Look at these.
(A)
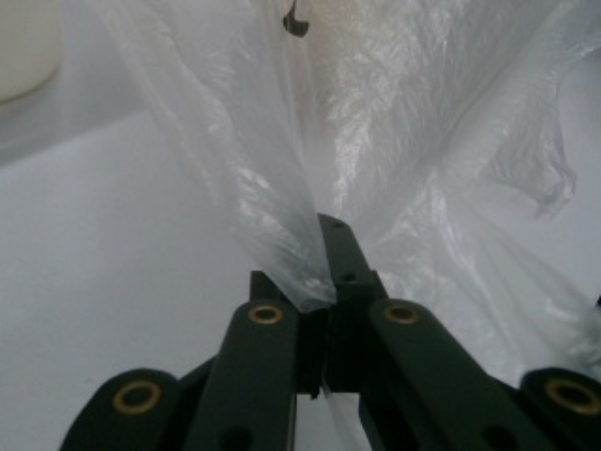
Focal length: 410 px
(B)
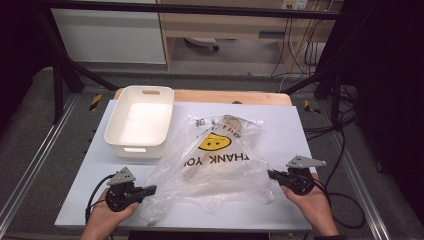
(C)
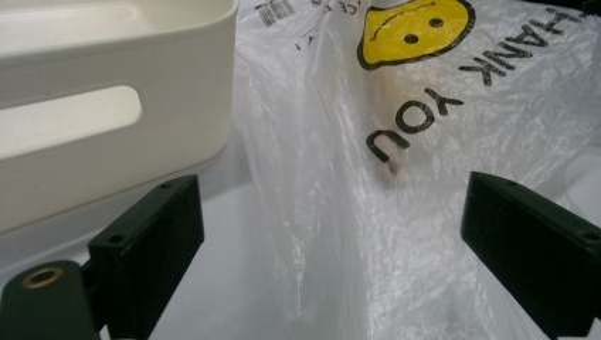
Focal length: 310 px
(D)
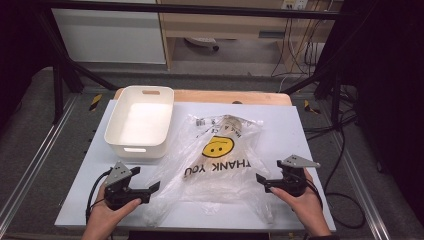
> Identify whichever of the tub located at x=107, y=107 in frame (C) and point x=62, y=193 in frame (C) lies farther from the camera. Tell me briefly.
The tub located at x=107, y=107 in frame (C), I'd say.
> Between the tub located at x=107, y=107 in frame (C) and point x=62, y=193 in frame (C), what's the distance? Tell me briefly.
Somewhere around 96 mm.
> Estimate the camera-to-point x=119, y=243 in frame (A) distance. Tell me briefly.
Roughly 144 mm.
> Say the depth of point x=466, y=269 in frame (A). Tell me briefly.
Point x=466, y=269 in frame (A) sits about 185 mm away.
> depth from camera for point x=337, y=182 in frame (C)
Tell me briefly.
Close to 213 mm.
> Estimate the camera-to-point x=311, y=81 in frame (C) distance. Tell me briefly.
Point x=311, y=81 in frame (C) sits about 288 mm away.
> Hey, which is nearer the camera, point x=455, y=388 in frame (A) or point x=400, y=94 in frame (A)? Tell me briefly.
Should be point x=455, y=388 in frame (A).
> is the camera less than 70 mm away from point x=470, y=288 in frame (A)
no
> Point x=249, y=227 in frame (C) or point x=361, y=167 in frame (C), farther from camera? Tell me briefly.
Point x=361, y=167 in frame (C) is more distant.
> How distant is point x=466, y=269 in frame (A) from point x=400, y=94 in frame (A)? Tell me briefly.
Somewhere around 82 mm.
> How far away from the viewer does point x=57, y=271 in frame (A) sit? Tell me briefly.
Point x=57, y=271 in frame (A) sits about 132 mm away.
